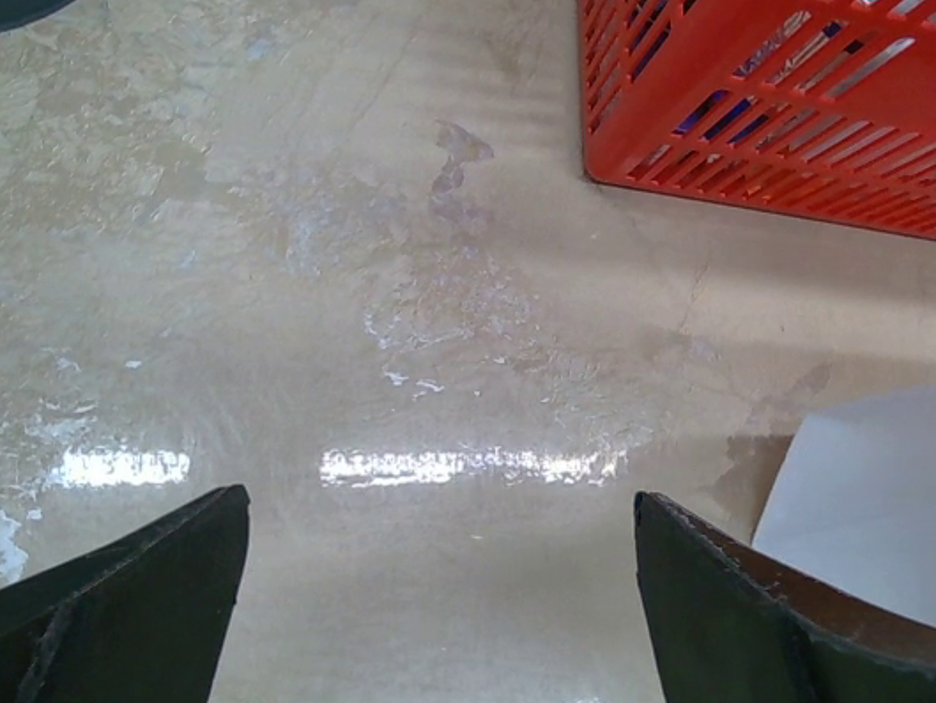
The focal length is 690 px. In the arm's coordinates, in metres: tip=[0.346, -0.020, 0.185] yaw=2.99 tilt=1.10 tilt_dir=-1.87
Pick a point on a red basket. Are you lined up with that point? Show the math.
Red basket: pixel (857, 91)
Where the gripper would land, going straight down: (350, 534)
Error right in the image ≈ 0.182 m
Error up in the image ≈ 0.172 m
Image right, in the arm's axes = (cos(yaw), sin(yaw)) = (cos(2.99), sin(2.99)) = (-0.989, 0.151)
Image up, in the arm's axes = (-sin(yaw), cos(yaw)) = (-0.151, -0.989)
Move = error right * image right + error up * image up = 0.182 * (-0.989, 0.151) + 0.172 * (-0.151, -0.989) = (-0.206, -0.143) m
New position = tip + move = (0.346, -0.020) + (-0.206, -0.143) = (0.140, -0.163) m
Length of the move = sqrt((-0.206)^2 + (-0.143)^2) = 0.251 m
Lined up (within 0.02 m)? 0.251 >= 0.02, so no
